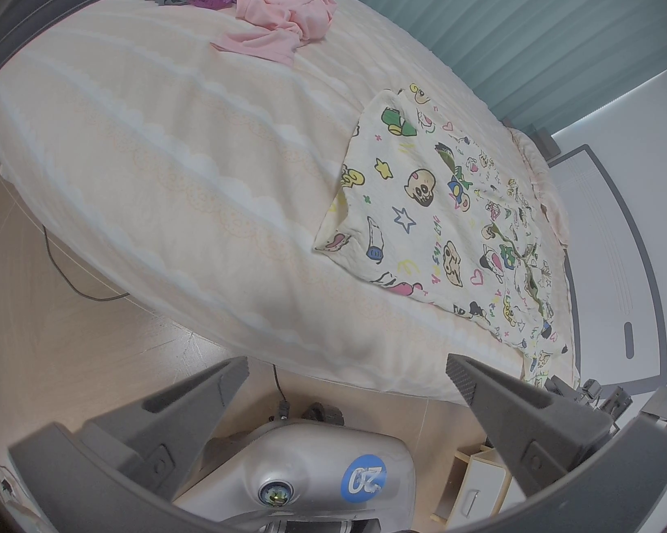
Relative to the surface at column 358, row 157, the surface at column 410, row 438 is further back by 0.41 meters.
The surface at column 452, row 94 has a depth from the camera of 0.50 meters.
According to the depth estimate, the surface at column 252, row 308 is 0.14 meters from the camera.
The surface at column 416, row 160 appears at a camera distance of 0.21 meters.
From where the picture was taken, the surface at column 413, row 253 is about 0.18 meters away.
